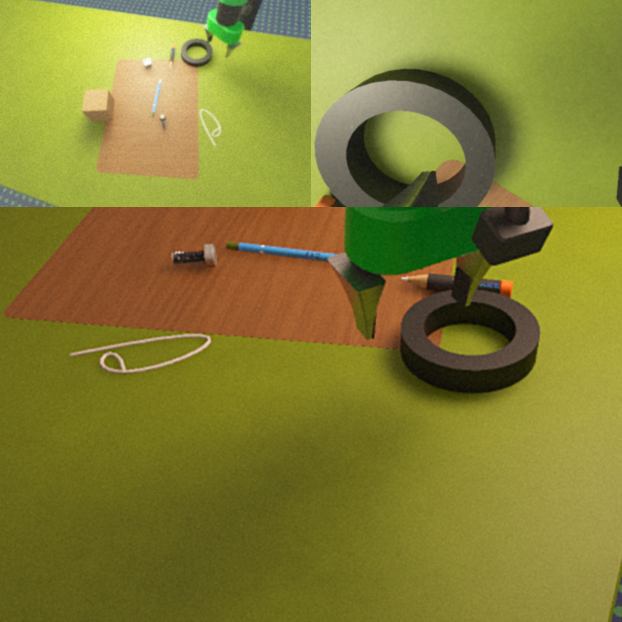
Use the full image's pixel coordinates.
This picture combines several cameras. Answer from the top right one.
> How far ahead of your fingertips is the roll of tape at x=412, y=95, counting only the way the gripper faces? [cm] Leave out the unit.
4.8
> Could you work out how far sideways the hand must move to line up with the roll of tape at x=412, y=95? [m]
0.064 to the left
